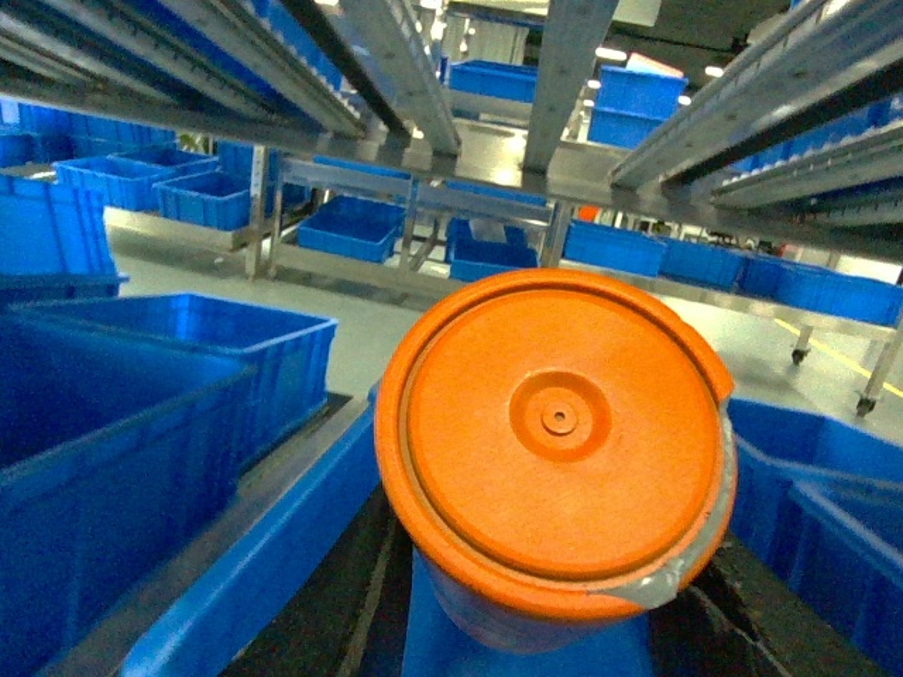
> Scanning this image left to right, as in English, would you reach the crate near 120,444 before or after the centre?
Before.
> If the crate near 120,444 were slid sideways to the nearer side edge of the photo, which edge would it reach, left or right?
Left.
